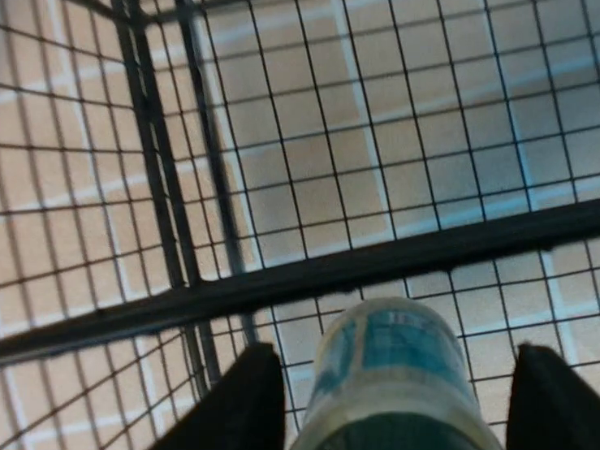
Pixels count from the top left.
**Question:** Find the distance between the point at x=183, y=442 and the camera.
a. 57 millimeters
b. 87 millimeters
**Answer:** b.

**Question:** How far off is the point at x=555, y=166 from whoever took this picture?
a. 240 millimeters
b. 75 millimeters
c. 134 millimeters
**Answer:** a.

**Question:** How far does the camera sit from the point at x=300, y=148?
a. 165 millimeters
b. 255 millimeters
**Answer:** b.

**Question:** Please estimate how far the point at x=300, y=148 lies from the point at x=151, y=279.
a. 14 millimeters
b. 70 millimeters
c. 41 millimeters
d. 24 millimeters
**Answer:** b.

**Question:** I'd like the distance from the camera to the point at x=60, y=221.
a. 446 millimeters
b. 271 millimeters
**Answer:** b.

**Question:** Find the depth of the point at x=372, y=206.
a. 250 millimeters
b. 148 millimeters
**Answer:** a.

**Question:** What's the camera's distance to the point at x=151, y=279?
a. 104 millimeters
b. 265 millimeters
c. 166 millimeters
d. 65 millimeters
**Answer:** b.

